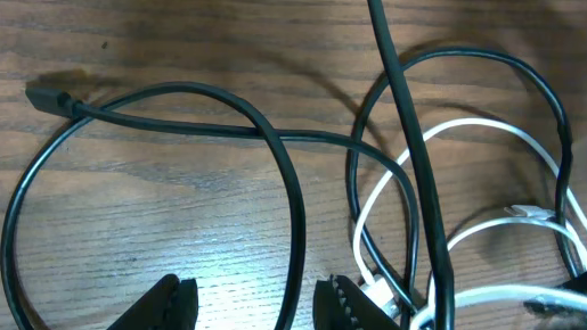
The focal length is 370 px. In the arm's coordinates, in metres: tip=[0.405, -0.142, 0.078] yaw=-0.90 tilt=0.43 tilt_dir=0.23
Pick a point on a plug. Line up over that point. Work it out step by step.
Plug: at (51, 101)
Spot straight below the gripper: (219, 224)
Offset right in the image ≈ -0.073 m
Offset up in the image ≈ 0.056 m
Image right, in the arm's axes = (cos(yaw), sin(yaw)) = (cos(-0.90), sin(-0.90)) = (0.622, -0.783)
Image up, in the arm's axes = (-sin(yaw), cos(yaw)) = (0.783, 0.622)
Move = offset right * image right + offset up * image up = -0.073 * (0.622, -0.783) + 0.056 * (0.783, 0.622) = (-0.002, 0.092) m
New position = tip + move = (0.405, -0.142) + (-0.002, 0.092) = (0.403, -0.050) m
Length of the move = sqrt((-0.002)^2 + 0.092^2) = 0.092 m
Lined up to begin with (within 0.02 m)? 0.092 >= 0.02, so no
